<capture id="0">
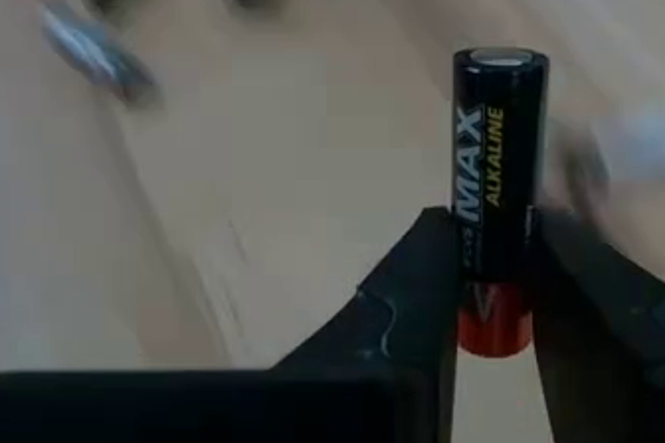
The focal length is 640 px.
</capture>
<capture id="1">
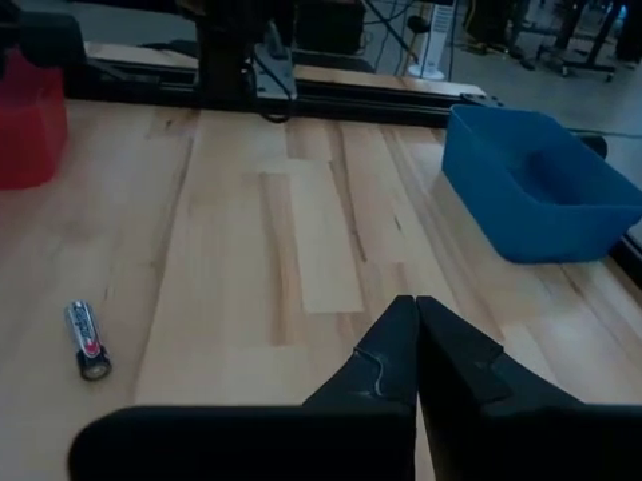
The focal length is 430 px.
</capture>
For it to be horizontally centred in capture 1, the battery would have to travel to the right.
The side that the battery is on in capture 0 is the right.
